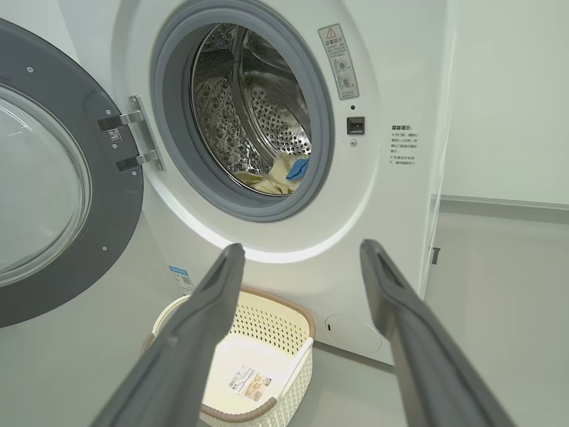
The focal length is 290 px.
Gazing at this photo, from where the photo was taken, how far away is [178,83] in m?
0.547

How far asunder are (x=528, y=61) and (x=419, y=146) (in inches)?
28.49

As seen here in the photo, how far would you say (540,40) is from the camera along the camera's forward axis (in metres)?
0.716

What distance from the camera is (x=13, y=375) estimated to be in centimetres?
71.5

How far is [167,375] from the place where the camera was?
2.46 inches

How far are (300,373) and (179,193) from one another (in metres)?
0.422

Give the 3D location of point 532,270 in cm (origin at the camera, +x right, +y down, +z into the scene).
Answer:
(68.0, 15.5, 73.6)

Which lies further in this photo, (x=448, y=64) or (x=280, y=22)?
(x=280, y=22)

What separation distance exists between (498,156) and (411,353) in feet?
3.457

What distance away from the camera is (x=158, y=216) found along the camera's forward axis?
67.4 cm

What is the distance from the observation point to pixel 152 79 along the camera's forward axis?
1.695 feet

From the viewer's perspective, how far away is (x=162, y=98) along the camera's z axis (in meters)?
0.526

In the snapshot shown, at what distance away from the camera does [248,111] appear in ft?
2.880

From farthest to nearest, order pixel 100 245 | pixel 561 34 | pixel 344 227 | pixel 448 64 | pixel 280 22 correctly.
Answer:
pixel 561 34
pixel 100 245
pixel 344 227
pixel 280 22
pixel 448 64

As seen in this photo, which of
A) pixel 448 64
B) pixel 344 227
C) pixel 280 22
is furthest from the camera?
pixel 344 227

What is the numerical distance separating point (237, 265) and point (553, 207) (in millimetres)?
1167

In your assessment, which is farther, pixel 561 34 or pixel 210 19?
pixel 561 34

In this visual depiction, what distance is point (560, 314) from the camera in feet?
1.971

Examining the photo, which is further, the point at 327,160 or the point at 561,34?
the point at 561,34

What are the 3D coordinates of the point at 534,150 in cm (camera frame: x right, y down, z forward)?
(74.5, -18.9, 82.6)

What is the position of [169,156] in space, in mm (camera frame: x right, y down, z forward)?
(-221, -108, 591)

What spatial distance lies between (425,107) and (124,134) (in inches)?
19.67

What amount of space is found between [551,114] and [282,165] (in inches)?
30.44
